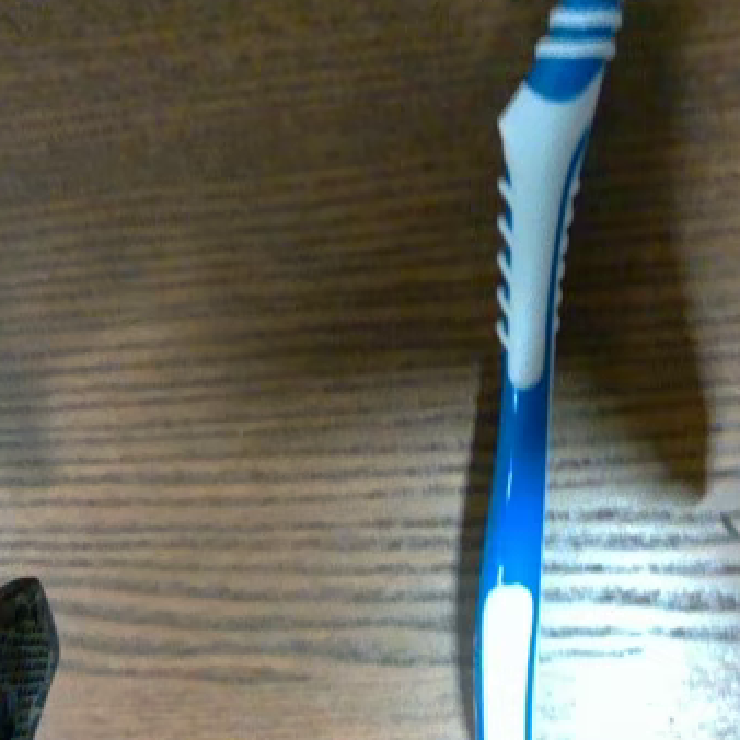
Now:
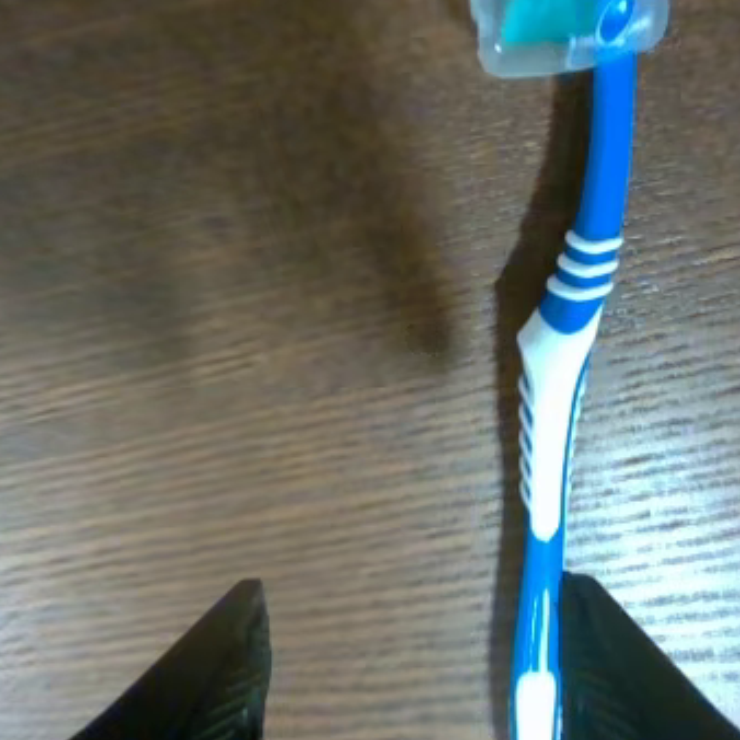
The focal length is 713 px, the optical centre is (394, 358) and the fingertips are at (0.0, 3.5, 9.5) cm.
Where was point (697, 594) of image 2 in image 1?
[647, 511]
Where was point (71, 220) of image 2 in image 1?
out of view
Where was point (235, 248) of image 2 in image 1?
out of view
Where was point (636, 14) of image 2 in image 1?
out of view
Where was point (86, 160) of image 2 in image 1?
out of view
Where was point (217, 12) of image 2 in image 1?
out of view
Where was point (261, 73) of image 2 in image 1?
out of view
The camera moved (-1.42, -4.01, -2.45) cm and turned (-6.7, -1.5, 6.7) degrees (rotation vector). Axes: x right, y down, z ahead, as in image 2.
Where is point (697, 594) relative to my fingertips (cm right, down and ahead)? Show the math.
Same point in image 1: (647, 511)
Lens distortion: small
With the camera's turn undone = (647, 511) rotated by (6.7, 1.5, -6.7) degrees = (675, 396)
Parallax in y = 396 - 594 = -198 px
Pixels from centre = 396 - 358 = 38 px
Depth = (focal length · move down - pixels from centre · move ahead) / parallax = (713 · (-4.01) - 38 · (-2.45)) / (-198) = (-2859.13 - (-93.1)) / (-198) = -2766.03 / (-198) = 14.0 cm
Right of the camera = (x - centre x) · depth / focal length = (697 - 394) · 14.0 / 713 = 5.9 cm
Down from the camera = (y - centre y) · depth / focal length = (594 - 358) · 14.0 / 713 = 4.6 cm
Offset = (right, down, depth) - fingertips = (5.9, 4.6, 14.0) - (0.0, 3.5, 9.5) = (5.9, 1.1, 4.5) cm
Is that point where the fingertips would close? no
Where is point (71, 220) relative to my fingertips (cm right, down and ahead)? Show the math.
Same point in image 1: out of view, so can't triangulate
Depth ≈ 11.2 cm
Right of the camera = (x - centre x) · depth / focal length = (71 - 394) · 11.2 / 713 = -5.1 cm
Down from the camera = (y - centre y) · depth / focal length = (220 - 358) · 11.2 / 713 = -2.2 cm
Offset = (right, down, depth) - fingertips = (-5.1, -2.2, 11.2) - (0.0, 3.5, 9.5) = (-5.1, -5.7, 1.7) cm
Is that point where the fingertips would close? no
